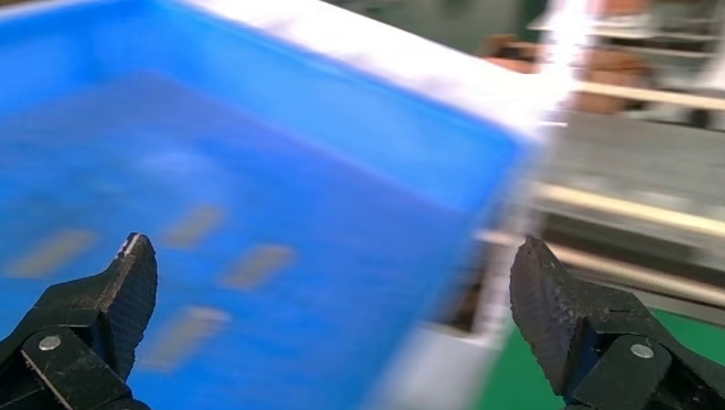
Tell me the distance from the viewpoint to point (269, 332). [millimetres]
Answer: 275 millimetres
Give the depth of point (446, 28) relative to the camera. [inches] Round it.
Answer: 181 inches
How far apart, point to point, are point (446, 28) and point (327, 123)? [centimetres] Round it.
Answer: 442 centimetres
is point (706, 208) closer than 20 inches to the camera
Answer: no
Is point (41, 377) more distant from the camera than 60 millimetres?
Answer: yes
